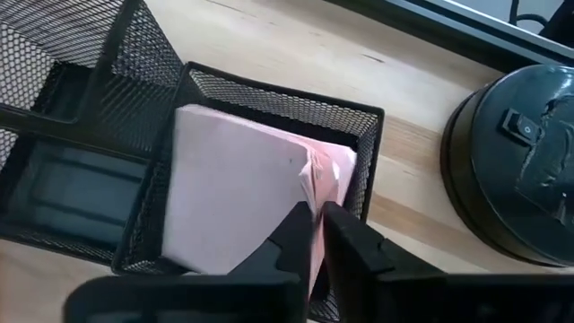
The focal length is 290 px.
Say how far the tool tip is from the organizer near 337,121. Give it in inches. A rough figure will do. 3 in
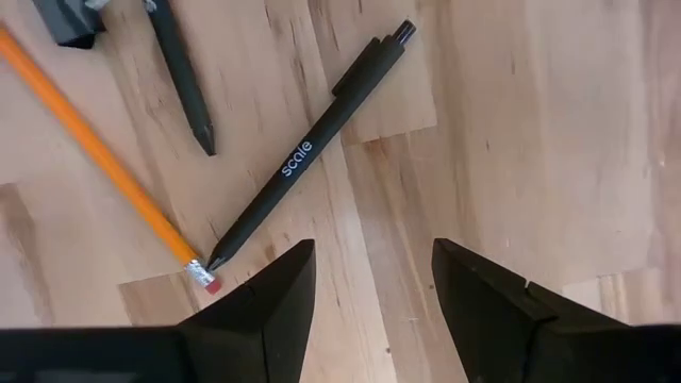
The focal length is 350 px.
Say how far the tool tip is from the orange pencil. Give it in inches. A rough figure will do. 7 in
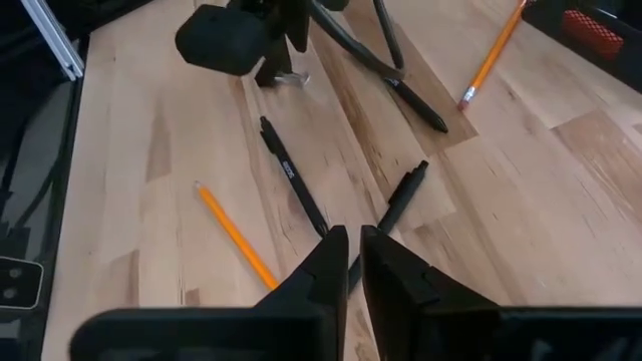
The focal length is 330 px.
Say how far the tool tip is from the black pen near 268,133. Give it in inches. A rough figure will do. 8 in
